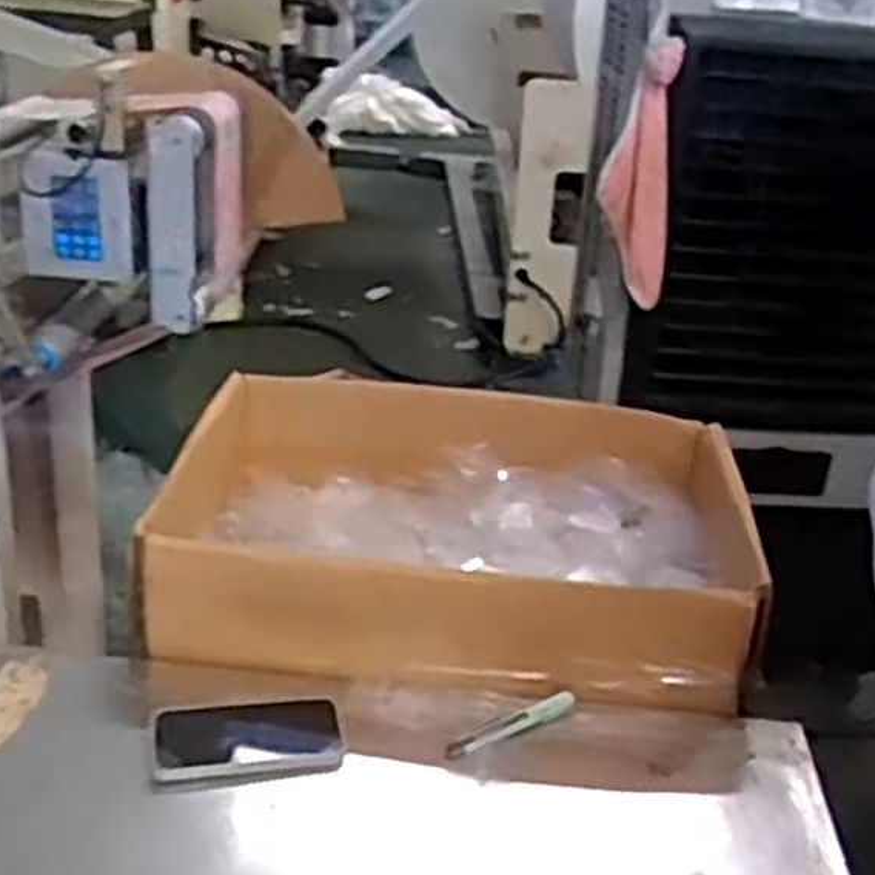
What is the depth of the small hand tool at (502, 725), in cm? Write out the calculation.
Opposite edges: (444, 754), (575, 699)
True span parallel to the image plane ~ 11.9 cm
Span in the image = sqrt((575 - 444)**2 + (754 - 699)**2) = 142 px
Focal length ~ 1160 px
Depth = focal length * true span / span in the image = 1160 * 11.9 / 142 = 97.2 cm
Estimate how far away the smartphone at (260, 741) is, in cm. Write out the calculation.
Opposite edges: (151, 748), (342, 733)
True span parallel to the image plane ~ 15.2 cm
Span in the image = sqrt((342 - 151)**2 + (748 - 733)**2) = 192 px
Depth = focal length * true span / span in the image = 1160 * 15.2 / 192 = 91.8 cm
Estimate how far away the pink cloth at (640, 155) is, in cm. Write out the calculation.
Opposite edges: (664, 31), (639, 307)
True span parallel to the image plane ~ 43.4 cm
Span in the image = sqrt((664 - 639)**2 + (307 - 31)**2) = 277 px
Depth = focal length * true span / span in the image = 1160 * 43.4 / 277 = 181.7 cm
